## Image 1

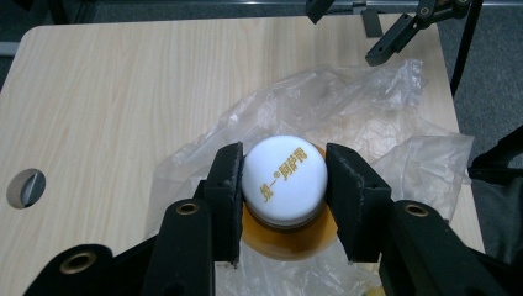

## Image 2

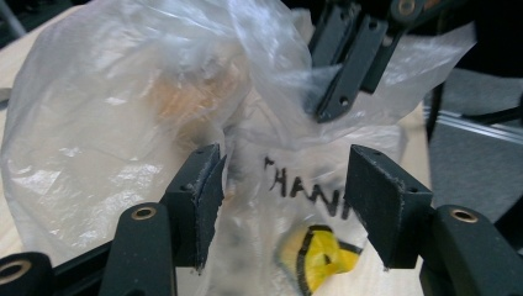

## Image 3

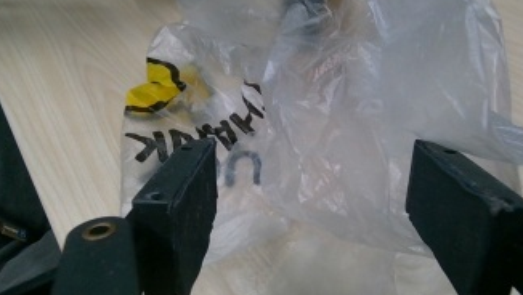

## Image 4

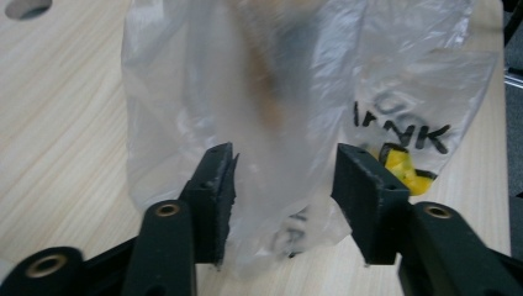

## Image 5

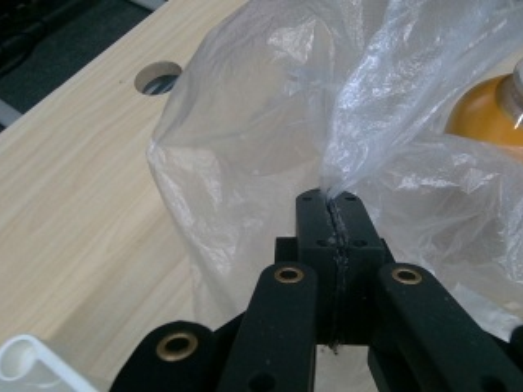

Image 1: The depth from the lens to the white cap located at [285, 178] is 0.089 m.
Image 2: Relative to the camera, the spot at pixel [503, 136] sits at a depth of 1.171 m.
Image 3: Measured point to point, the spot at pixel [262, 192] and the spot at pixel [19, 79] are 0.231 m apart.
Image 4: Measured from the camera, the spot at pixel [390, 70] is 0.244 m away.
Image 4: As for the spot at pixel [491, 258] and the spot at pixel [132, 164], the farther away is the spot at pixel [132, 164].
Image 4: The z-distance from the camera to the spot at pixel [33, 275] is 0.050 m.
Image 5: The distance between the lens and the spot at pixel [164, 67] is 0.382 m.
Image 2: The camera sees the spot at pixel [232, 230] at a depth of 0.224 m.
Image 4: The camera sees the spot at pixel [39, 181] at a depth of 0.209 m.
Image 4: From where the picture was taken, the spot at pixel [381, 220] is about 0.073 m away.
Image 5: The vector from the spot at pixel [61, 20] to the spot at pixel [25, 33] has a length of 0.153 m.
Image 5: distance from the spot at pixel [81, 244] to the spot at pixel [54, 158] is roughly 0.098 m
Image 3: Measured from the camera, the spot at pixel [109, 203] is 0.212 m away.
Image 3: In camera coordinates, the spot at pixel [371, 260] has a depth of 0.172 m.
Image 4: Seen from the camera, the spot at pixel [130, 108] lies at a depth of 0.236 m.
